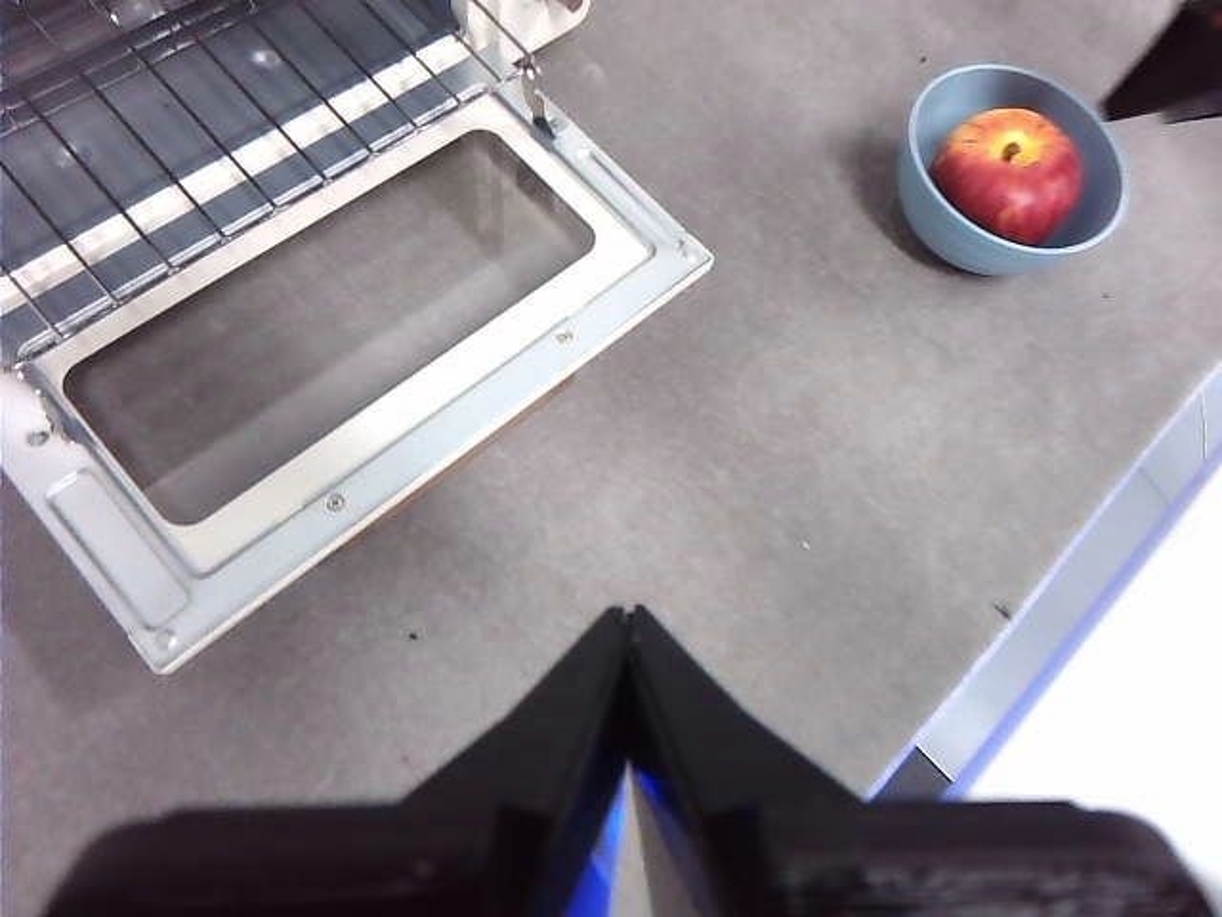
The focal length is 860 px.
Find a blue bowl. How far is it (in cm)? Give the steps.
Position in the image: (961, 94)
Edges: (900, 170), (1123, 170)
Apparent size = 1123 - 900 = 223 px
True size: about 11.4 cm
Depth = focal length * true size / apparent size = 860 * 11.4 / 223 = 44.0 cm
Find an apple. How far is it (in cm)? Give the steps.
Position in the image: (1007, 167)
Edges: (955, 128), (1068, 213)
Apparent size = sqrt((1068 - 955)^2 + (213 - 128)^2) = 141 px
True size: about 7.1 cm
Depth = focal length * true size / apparent size = 860 * 7.1 / 141 = 43.3 cm
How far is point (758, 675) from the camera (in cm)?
38.6
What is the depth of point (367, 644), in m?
0.37
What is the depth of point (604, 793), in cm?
10.1
